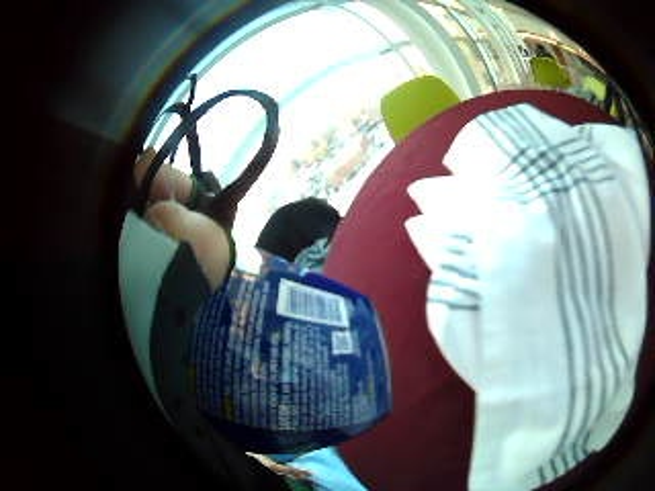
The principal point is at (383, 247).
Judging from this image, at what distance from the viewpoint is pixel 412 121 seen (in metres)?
0.564
